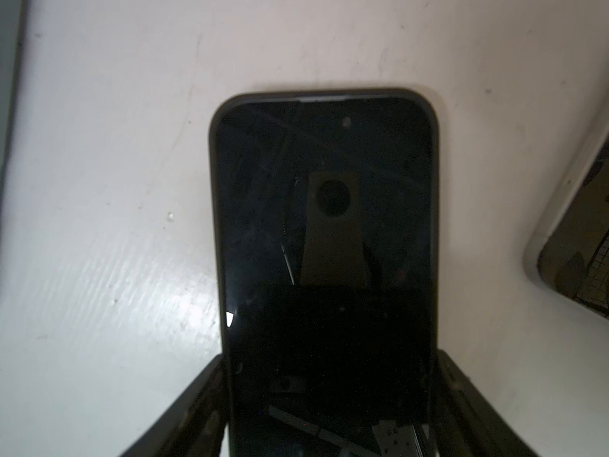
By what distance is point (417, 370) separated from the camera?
3.35 inches

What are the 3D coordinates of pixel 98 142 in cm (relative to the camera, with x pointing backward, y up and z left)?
(-10.0, 2.9, 7.4)

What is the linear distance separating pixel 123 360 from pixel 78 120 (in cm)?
8.6

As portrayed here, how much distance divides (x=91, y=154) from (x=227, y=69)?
0.058 meters

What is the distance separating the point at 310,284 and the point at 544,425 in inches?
4.22

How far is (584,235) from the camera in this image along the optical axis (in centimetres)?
8.0

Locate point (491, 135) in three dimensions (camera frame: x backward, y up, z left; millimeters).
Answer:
(-86, 32, -68)

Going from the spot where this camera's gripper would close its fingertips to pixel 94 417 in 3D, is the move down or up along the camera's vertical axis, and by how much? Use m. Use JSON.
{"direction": "down", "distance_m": 0.021}

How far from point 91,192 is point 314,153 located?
85mm

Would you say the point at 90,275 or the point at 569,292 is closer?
the point at 569,292

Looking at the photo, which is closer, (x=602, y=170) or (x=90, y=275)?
(x=602, y=170)

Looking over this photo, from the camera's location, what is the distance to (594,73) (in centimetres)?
8.0

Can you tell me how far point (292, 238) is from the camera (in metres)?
0.087

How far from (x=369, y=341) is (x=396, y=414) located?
0.026 meters

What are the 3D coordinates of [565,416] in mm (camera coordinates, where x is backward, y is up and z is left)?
(-92, -69, -102)

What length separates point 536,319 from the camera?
9.0cm

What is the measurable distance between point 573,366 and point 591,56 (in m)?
0.108

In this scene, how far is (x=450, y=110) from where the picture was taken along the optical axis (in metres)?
0.087

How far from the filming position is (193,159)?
0.097 m

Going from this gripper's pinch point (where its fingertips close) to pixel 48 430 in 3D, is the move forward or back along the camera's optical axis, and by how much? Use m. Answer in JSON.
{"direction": "forward", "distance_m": 0.018}

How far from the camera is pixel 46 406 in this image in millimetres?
112

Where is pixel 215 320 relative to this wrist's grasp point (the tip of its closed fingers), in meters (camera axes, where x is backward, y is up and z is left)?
(-0.008, 0.015, 0.042)

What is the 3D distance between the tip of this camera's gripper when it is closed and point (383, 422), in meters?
0.026

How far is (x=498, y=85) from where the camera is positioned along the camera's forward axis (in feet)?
0.277
